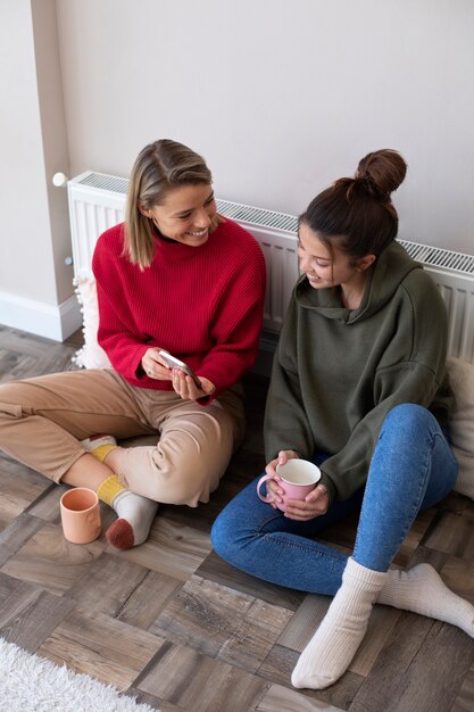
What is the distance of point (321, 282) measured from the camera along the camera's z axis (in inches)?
79.0

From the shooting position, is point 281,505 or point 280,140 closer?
point 281,505

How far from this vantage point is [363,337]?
209 centimetres

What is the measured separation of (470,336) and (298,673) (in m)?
0.91

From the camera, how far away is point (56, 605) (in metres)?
2.02

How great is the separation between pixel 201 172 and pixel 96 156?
697 millimetres

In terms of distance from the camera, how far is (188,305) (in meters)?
2.28

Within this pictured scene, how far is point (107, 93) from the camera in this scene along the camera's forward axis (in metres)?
2.59

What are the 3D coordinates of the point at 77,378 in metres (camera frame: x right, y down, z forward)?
(-0.40, 0.06, 2.42)

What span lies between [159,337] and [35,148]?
70cm

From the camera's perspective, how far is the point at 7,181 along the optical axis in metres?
2.72

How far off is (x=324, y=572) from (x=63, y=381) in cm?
84

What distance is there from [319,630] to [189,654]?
0.26m

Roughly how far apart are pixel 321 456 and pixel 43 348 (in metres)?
1.06

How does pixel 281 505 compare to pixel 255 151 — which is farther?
pixel 255 151

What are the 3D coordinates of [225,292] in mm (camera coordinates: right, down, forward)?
(-27, -149, 2275)

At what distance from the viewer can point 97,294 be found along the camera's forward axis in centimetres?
248

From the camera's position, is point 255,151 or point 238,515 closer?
point 238,515

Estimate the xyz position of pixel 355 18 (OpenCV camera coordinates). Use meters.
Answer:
(0.27, -0.76, 2.17)

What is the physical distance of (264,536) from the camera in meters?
2.01

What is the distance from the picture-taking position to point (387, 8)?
2.12 metres
